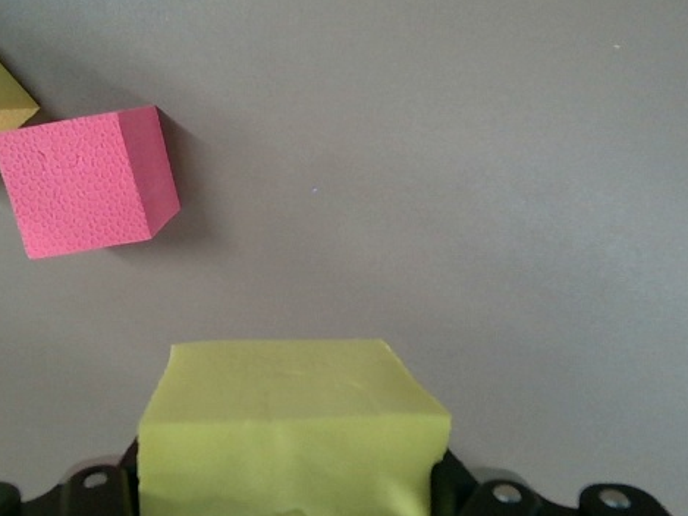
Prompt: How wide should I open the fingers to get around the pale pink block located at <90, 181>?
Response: 7.7 cm

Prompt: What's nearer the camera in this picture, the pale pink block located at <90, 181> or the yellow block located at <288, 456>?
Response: the yellow block

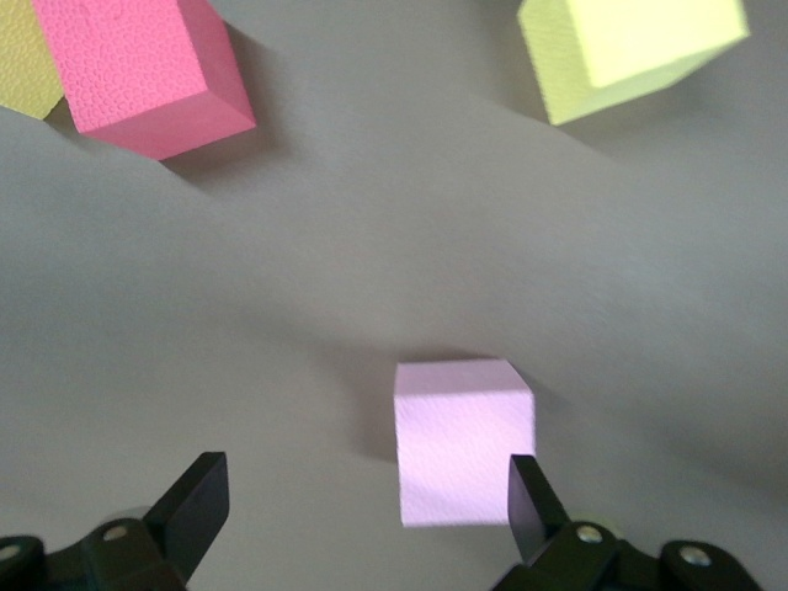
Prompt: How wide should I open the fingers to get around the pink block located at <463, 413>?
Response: 5.8 cm

